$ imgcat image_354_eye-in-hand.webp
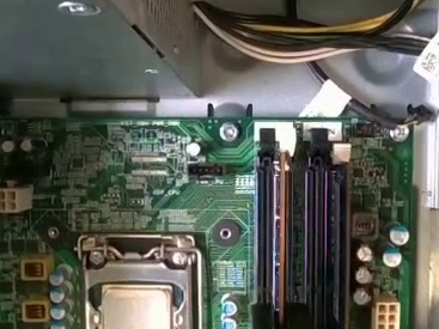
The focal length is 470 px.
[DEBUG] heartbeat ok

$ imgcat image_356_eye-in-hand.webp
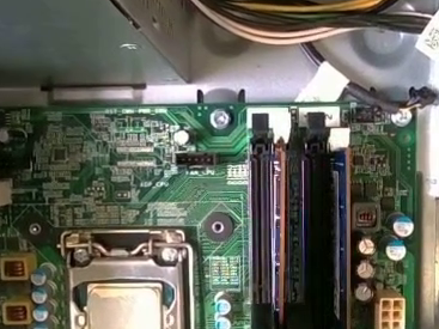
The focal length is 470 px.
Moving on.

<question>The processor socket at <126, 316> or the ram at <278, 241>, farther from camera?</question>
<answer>The processor socket</answer>
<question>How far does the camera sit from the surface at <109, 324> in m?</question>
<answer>0.191 meters</answer>
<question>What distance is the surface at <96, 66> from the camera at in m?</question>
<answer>0.154 meters</answer>
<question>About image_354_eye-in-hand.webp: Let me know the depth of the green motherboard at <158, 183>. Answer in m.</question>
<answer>0.204 meters</answer>
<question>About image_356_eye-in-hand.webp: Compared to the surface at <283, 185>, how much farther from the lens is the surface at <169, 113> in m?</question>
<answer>0.025 meters</answer>
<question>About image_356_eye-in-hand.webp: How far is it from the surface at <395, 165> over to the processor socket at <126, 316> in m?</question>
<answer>0.124 meters</answer>
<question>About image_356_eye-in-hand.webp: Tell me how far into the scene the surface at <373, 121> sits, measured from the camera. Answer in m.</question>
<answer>0.186 meters</answer>
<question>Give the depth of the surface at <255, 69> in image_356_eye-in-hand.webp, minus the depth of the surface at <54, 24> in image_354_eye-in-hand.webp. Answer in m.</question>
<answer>0.113 meters</answer>
